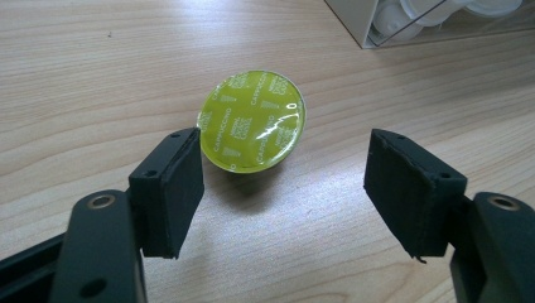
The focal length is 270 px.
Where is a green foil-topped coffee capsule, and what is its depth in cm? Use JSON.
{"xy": [251, 116], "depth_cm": 12.5}
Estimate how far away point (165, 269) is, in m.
0.121
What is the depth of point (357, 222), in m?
0.145
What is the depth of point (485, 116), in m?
0.205
